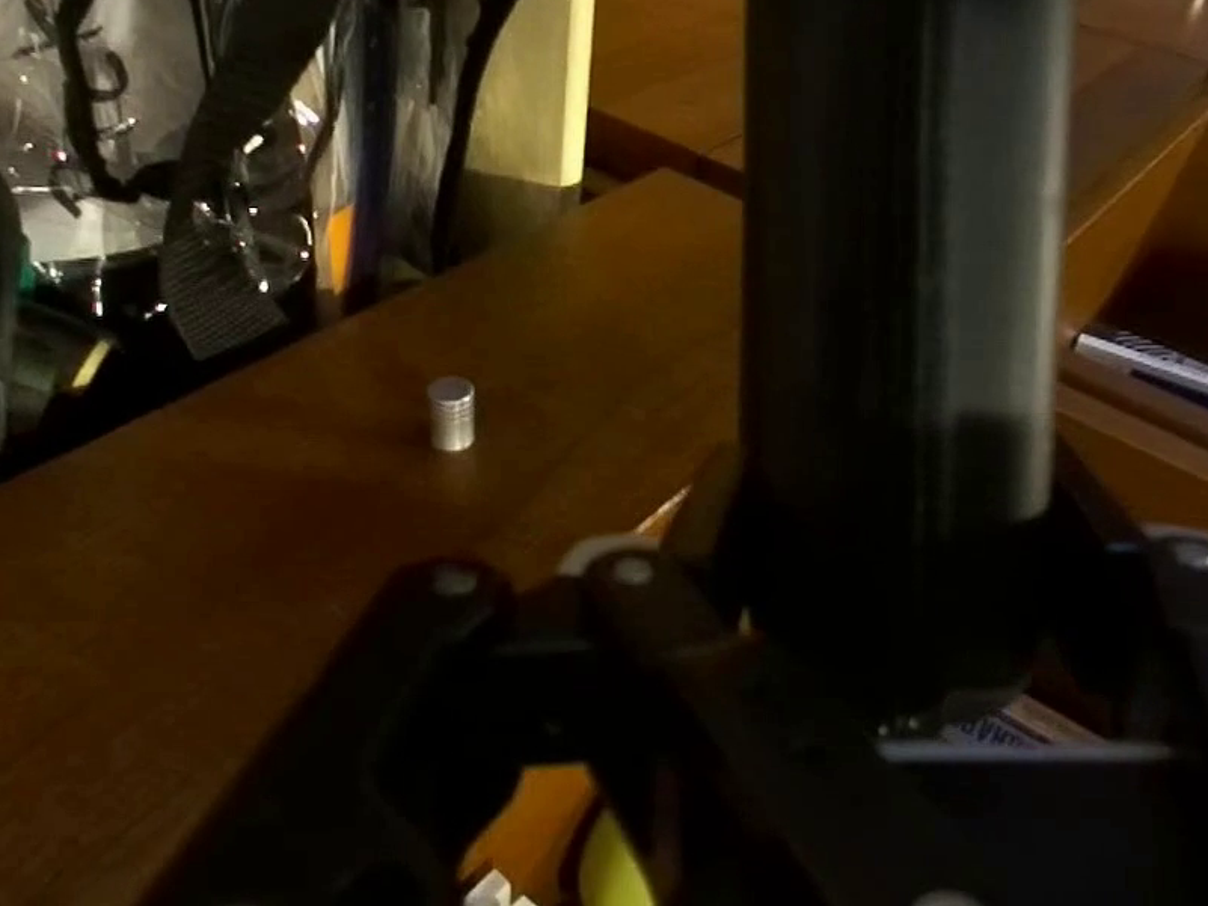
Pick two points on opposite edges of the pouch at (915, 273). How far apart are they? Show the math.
True size ≈ 4.0 cm
Opposite edges: (742, 266), (1057, 280)
Size in the image = √((1057 − 742)² + (280 − 266)²) = 315 px
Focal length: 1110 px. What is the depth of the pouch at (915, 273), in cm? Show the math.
Depth = focal length × true size / size in the image = 1110 × 4.0 / 315 = 14.1 cm
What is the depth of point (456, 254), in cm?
40.3
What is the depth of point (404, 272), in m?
0.378
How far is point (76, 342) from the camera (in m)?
0.304
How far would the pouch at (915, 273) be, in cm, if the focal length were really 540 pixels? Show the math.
Depth = focal length × true size / size in the image = 540 × 4.0 / 315 = 6.9 cm
